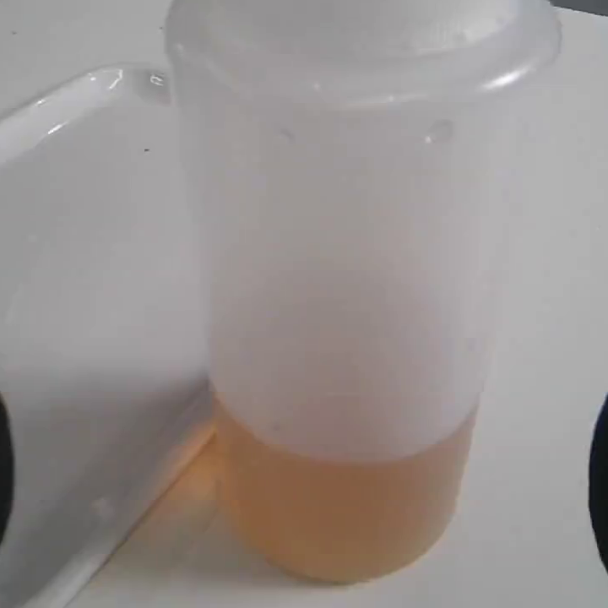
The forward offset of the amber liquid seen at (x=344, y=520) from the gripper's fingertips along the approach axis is 0.052 metres.
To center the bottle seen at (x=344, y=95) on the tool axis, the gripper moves 0.005 metres right and 0.054 metres up.
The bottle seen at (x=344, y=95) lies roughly 0.056 metres from the fingertips.
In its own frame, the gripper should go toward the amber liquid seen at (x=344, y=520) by 0.010 metres right and 0.056 metres down.
